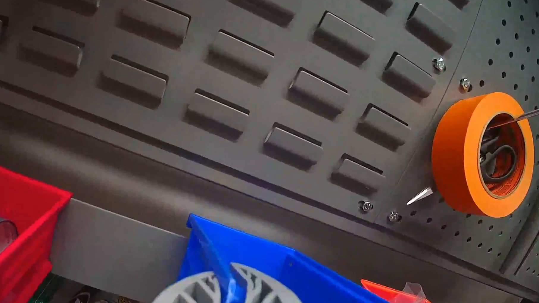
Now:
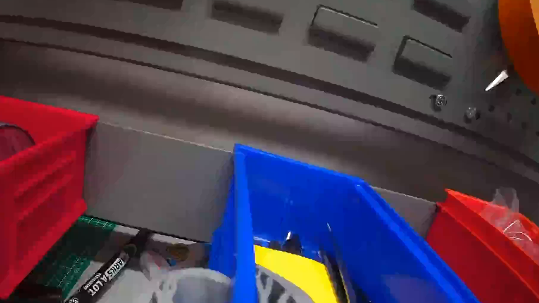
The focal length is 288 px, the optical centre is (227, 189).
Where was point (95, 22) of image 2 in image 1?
[78, 104]
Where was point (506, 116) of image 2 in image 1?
[425, 219]
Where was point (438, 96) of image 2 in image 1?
[366, 202]
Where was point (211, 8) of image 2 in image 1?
[183, 114]
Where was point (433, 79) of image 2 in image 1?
[362, 189]
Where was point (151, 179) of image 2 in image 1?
[113, 250]
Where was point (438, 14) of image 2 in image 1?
[376, 137]
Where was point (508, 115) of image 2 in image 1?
[428, 219]
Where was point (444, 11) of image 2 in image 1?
[382, 135]
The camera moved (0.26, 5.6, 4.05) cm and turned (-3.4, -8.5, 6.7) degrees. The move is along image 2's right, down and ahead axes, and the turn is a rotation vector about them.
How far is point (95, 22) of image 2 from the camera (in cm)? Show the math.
In image 1: (78, 104)
Lens distortion: too large to triangulate
Depth by eye ≈ 20.5 cm
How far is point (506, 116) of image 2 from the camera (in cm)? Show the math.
In image 1: (425, 219)
Lens distortion: too large to triangulate
Depth by eye ≈ 22.2 cm
